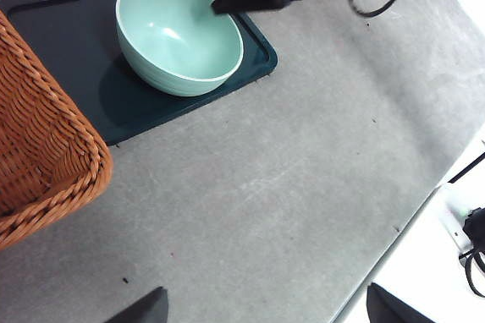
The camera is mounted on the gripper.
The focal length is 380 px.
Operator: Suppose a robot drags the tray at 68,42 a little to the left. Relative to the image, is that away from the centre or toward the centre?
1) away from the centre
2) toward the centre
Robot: 1
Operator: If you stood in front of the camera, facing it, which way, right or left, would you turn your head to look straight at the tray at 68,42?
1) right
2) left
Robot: 1
